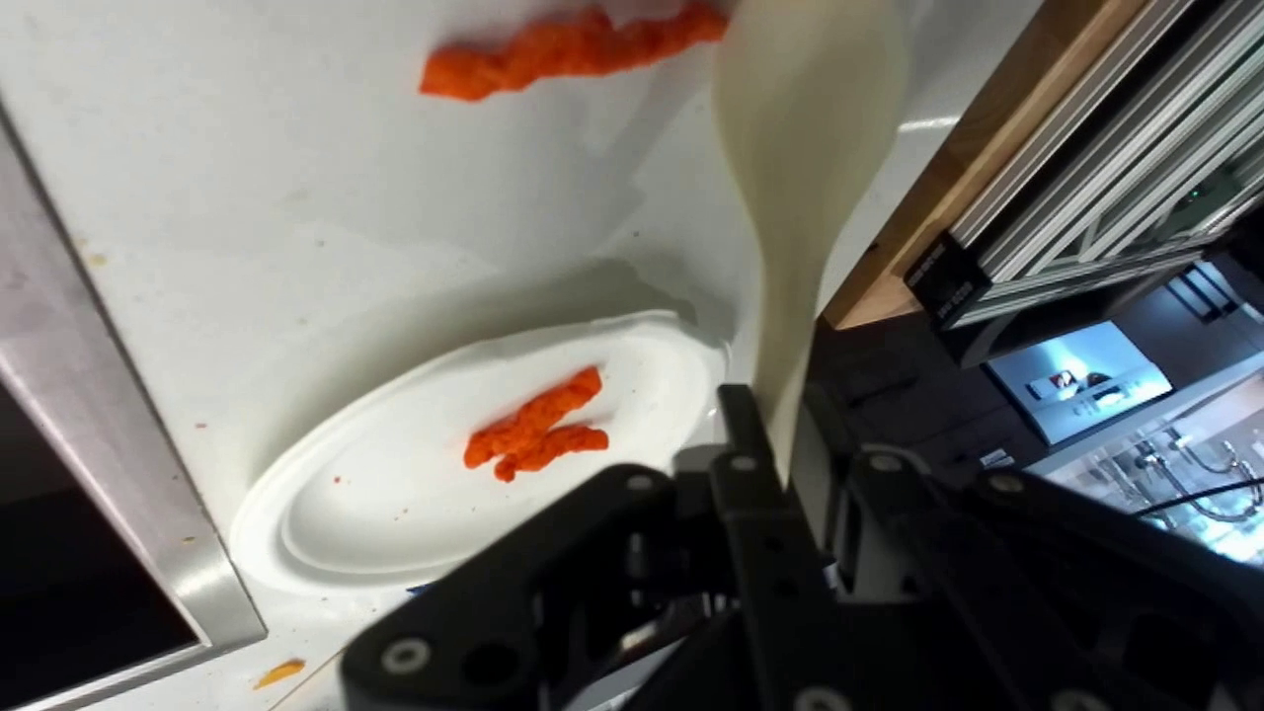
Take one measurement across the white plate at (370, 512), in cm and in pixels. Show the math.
True span ≈ 13.5 cm
Edges: (236, 562), (708, 339)
Span in the image = √((708 - 236)² + (562 - 339)²) = 522 px
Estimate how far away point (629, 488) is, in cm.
11.7
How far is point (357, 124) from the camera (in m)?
0.113
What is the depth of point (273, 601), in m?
0.248
